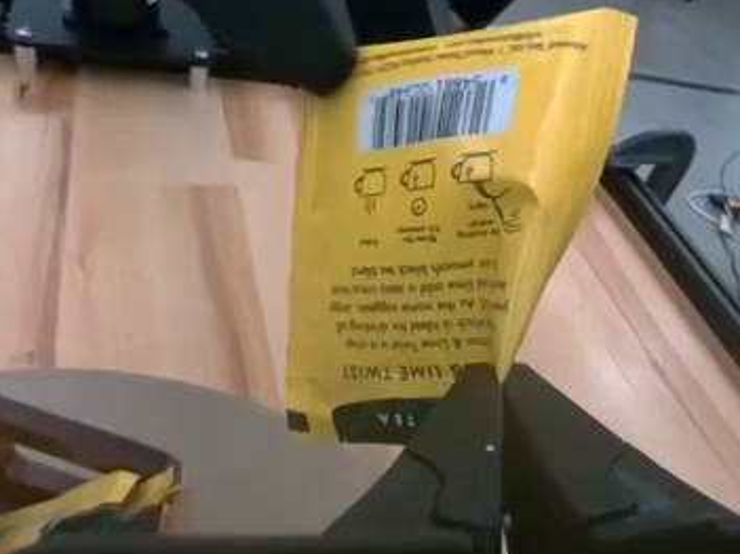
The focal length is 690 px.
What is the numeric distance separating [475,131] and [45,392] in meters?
0.246

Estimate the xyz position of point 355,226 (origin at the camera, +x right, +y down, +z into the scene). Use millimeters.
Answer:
(-2, -9, 123)

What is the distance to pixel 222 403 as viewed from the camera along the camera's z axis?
0.308 metres

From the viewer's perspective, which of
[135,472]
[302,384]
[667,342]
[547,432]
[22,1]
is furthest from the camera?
[22,1]

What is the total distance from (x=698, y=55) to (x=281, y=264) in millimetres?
4037

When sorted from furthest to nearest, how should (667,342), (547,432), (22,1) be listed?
(22,1), (667,342), (547,432)

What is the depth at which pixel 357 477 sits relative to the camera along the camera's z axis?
0.295m

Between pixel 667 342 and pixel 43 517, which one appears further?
pixel 667 342

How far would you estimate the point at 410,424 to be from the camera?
4.60 inches

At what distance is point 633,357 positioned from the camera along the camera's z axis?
1.311 feet

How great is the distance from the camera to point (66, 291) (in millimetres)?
336

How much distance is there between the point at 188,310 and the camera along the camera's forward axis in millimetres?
345

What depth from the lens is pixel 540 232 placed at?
0.346 ft

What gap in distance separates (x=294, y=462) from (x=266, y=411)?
28mm

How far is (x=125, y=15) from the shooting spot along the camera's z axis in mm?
473

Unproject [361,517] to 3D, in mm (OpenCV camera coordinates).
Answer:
(-1, 22, 62)

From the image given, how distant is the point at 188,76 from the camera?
1.646 feet

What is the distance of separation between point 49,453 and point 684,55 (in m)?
4.102

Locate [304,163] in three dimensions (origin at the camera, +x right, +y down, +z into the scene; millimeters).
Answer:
(-12, -22, 131)

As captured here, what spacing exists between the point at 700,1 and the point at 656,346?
5.163 m

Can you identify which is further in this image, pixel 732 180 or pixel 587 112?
pixel 732 180

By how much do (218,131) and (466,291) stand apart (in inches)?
15.04

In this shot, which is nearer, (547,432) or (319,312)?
(547,432)
